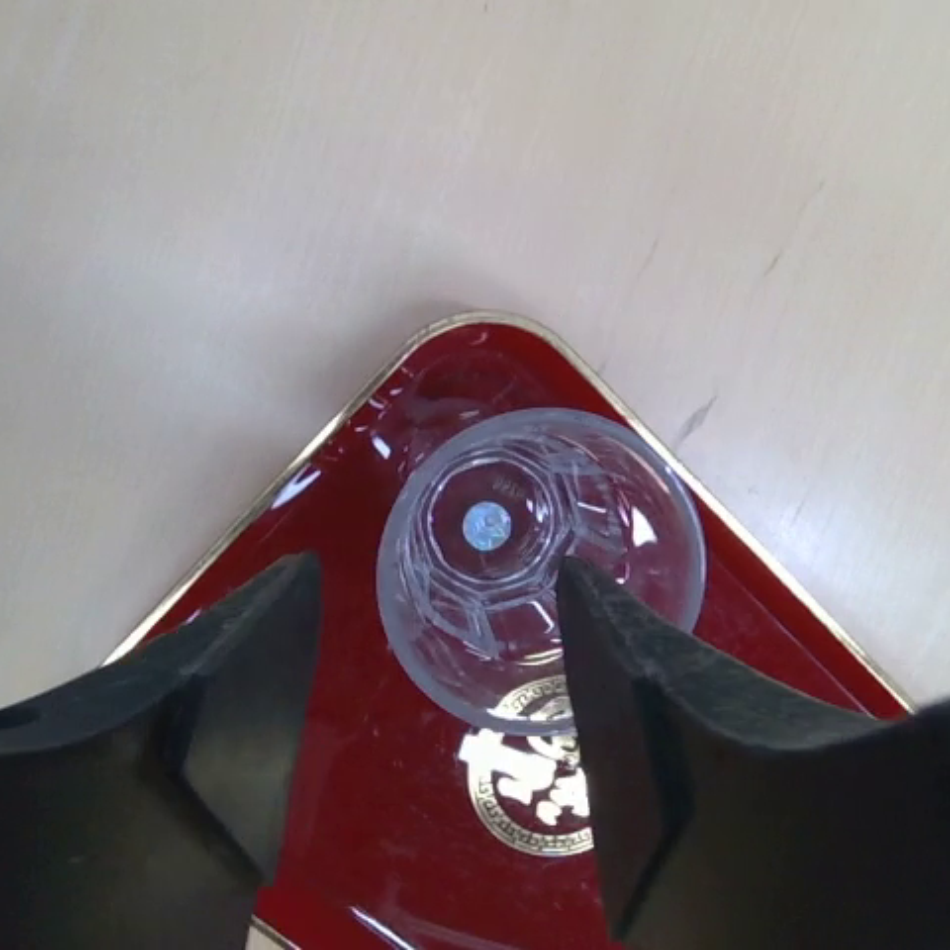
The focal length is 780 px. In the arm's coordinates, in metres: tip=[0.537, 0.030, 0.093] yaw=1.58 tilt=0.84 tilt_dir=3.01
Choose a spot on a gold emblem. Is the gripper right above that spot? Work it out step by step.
Gold emblem: pixel (527, 780)
Spot straight below the gripper: (413, 531)
Gap right in the image ≈ 0.032 m
Gap up in the image ≈ -0.075 m
Image right, in the arm's axes = (cos(yaw), sin(yaw)) = (cos(1.58), sin(1.58)) = (-0.009, 1.000)
Image up, in the arm's axes = (-sin(yaw), cos(yaw)) = (-1.000, -0.009)
Move = gap right * image right + gap up * image up = 0.032 * (-0.009, 1.000) + (-0.075) * (-1.000, -0.009) = (0.075, 0.033) m
Target = tip + move = (0.537, 0.030) + (0.075, 0.033) = (0.612, 0.063) m
Length of the move = sqrt(0.075^2 + 0.033^2) = 0.082 m
Lined up (within 0.02 m)? 0.082 >= 0.02, so no
